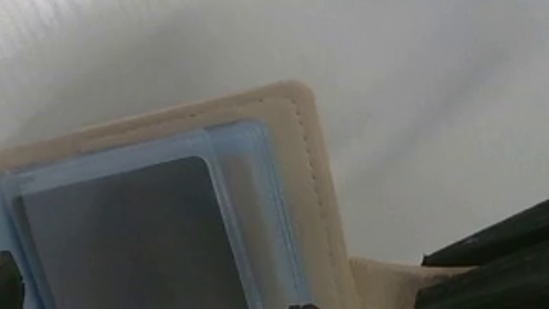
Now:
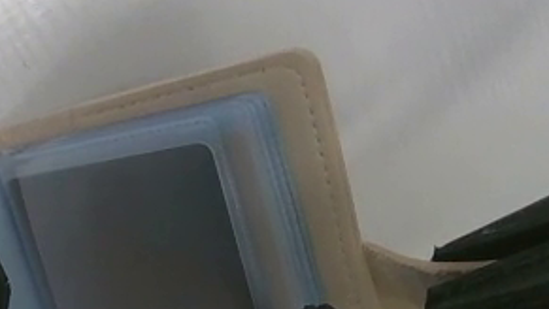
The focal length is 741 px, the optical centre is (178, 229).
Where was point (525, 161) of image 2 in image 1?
[501, 193]
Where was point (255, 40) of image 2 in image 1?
[259, 72]
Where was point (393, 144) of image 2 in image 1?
[382, 173]
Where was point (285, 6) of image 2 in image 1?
[287, 42]
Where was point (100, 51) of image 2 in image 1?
[118, 76]
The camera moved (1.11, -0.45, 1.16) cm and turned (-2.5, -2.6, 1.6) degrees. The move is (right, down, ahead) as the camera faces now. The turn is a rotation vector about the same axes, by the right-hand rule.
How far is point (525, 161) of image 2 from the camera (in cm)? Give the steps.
Match in image 1: (501, 193)
Lens distortion: small
Corrected for the turn = (501, 193) rotated by (2.5, 2.6, -1.6) degrees = (541, 150)
Parallax in x = 541 - 525 = 16 px
Pixels from centre = 541 - 178 = 363 px
Depth = (focal length * move right - pixels from centre * move ahead) / parallax = (741 * 1.11 - 363 * 1.16) / 16 = (822.51 - 421.08) / 16 = 401.43 / 16 = 25.1 cm
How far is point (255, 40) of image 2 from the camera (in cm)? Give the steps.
Match in image 1: (259, 72)
Lens distortion: small
Corrected for the turn = (259, 72) rotated by (2.5, 2.6, -1.6) degrees = (289, 34)
Parallax in x = 289 - 255 = 34 px
Pixels from centre = 289 - 178 = 111 px
Depth = (focal length * move right - pixels from centre * move ahead) / parallax = (741 * 1.11 - 111 * 1.16) / 34 = (822.51 - 128.76) / 34 = 693.75 / 34 = 20.4 cm
